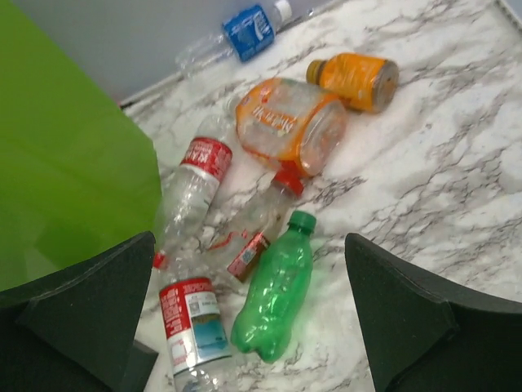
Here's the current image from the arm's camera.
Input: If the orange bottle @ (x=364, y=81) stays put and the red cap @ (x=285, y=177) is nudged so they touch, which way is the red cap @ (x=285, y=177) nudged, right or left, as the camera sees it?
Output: Right
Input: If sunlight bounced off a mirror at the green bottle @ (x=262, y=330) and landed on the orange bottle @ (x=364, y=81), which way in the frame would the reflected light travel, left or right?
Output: Right
